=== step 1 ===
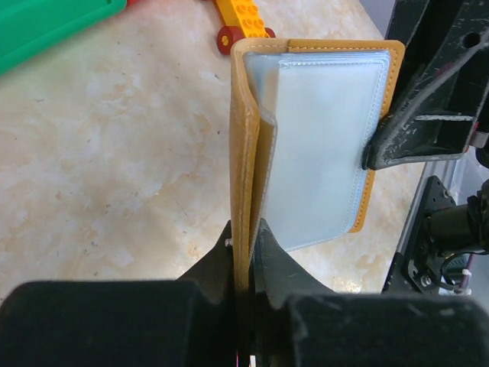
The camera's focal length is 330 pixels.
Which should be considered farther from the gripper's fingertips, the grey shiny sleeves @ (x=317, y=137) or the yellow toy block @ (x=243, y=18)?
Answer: The yellow toy block.
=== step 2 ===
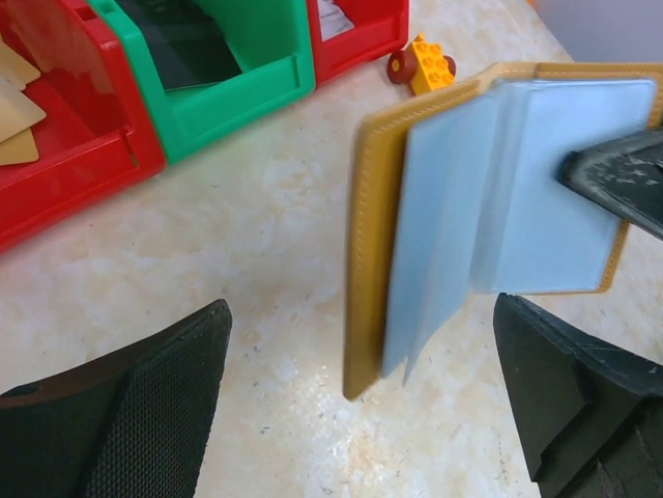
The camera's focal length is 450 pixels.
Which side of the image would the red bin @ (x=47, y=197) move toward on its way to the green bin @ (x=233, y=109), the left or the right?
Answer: Right.
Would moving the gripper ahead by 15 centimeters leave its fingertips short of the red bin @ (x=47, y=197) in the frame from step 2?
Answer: No.
